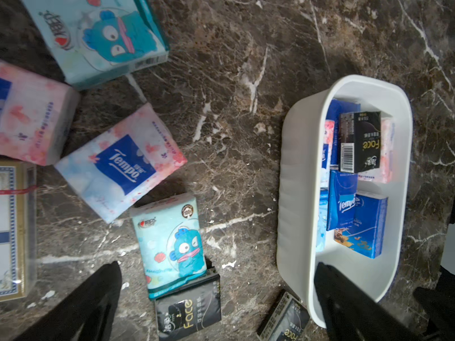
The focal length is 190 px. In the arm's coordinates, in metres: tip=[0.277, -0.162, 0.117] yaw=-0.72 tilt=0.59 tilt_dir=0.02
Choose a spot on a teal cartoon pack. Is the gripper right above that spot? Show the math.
Teal cartoon pack: pixel (165, 220)
Where the gripper would land: (183, 223)
Offset right in the picture ≈ -0.015 m
Offset up in the picture ≈ 0.004 m
Picture right, in the arm's axes = (cos(yaw), sin(yaw)) = (cos(-0.72), sin(-0.72)) = (0.752, -0.659)
Picture up, in the arm's axes = (-sin(yaw), cos(yaw)) = (0.659, 0.752)
Move = offset right * picture right + offset up * picture up = -0.015 * (0.752, -0.659) + 0.004 * (0.659, 0.752) = (-0.009, 0.013) m
New position = tip + move = (0.277, -0.162) + (-0.009, 0.013) = (0.268, -0.149) m
Distance to move = sqrt((-0.009)^2 + 0.013^2) = 0.016 m
Lined up (within 0.02 m)? 0.016 < 0.02, so yes
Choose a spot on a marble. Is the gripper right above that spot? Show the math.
Marble: pixel (258, 53)
Where the gripper would land: (183, 223)
Offset right in the picture ≈ 0.092 m
Offset up in the picture ≈ 0.154 m
Picture right, in the arm's axes = (cos(yaw), sin(yaw)) = (cos(-0.72), sin(-0.72)) = (0.752, -0.659)
Picture up, in the arm's axes = (-sin(yaw), cos(yaw)) = (0.659, 0.752)
Move = offset right * picture right + offset up * picture up = 0.092 * (0.752, -0.659) + 0.154 * (0.659, 0.752) = (0.171, 0.055) m
New position = tip + move = (0.277, -0.162) + (0.171, 0.055) = (0.448, -0.107) m
Distance to move = sqrt(0.171^2 + 0.055^2) = 0.180 m
Lined up (within 0.02 m)? 0.180 >= 0.02, so no
